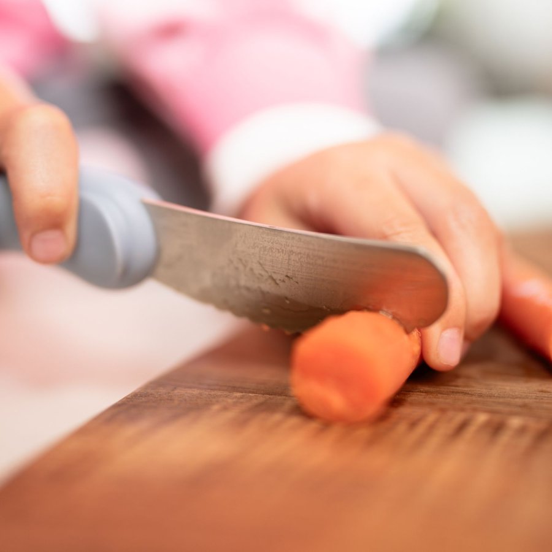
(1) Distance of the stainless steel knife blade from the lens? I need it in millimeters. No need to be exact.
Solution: 275 mm.
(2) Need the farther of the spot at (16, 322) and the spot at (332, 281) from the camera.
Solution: The spot at (16, 322).
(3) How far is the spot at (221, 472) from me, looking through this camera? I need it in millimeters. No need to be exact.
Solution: 240 mm.
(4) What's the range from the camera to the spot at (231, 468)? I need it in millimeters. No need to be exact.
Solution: 242 mm.
